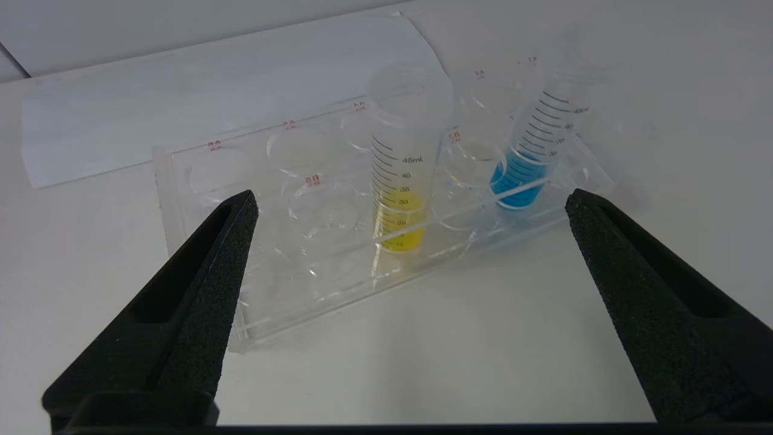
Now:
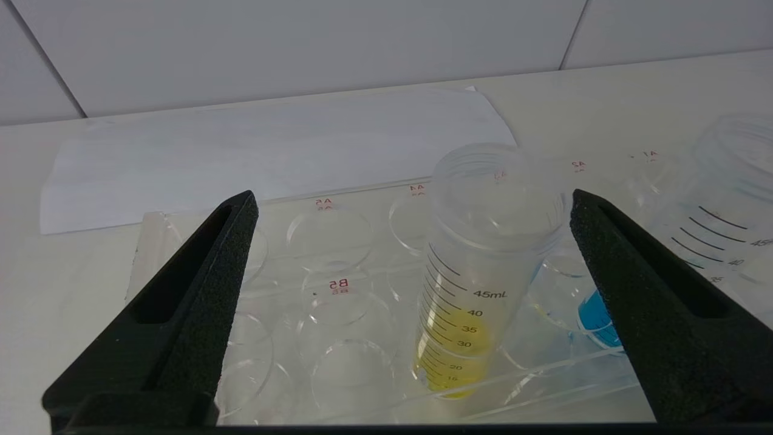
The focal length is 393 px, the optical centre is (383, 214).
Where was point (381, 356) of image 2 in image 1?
[350, 234]
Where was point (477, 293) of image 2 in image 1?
[404, 160]
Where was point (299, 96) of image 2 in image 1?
[242, 27]
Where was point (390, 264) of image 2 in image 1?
[348, 167]
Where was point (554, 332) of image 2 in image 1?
[476, 200]
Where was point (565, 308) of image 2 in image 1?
[484, 183]
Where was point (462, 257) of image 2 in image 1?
[392, 137]
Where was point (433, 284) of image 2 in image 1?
[377, 161]
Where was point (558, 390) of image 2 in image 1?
[481, 239]
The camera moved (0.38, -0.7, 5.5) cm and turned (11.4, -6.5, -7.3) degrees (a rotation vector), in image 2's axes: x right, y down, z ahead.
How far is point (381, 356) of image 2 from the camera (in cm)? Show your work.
Match in image 1: (350, 234)
Lens distortion: small
With the camera's turn undone = (350, 234) rotated by (-11.4, 6.5, 7.3) degrees = (387, 312)
Parallax in y = 312 - 356 = -44 px
Pixels from centre = 312 - 214 = 98 px
Depth = (focal length · move down - pixels from centre · move ahead) / parallax = (393 · (-0.7) - 98 · 5.5) / (-44) = (-275.1 - 539) / (-44) = -814.1 / (-44) = 18.5 cm
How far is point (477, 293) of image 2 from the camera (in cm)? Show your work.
Match in image 1: (404, 160)
Lens distortion: small
With the camera's turn undone = (404, 160) rotated by (-11.4, 6.5, 7.3) degrees = (451, 244)
Parallax in y = 244 - 293 = -49 px
Pixels from centre = 244 - 214 = 30 px
Depth = (focal length · move down - pixels from centre · move ahead) / parallax = (393 · (-0.7) - 30 · 5.5) / (-49) = (-275.1 - 165) / (-49) = -440.1 / (-49) = 9.0 cm
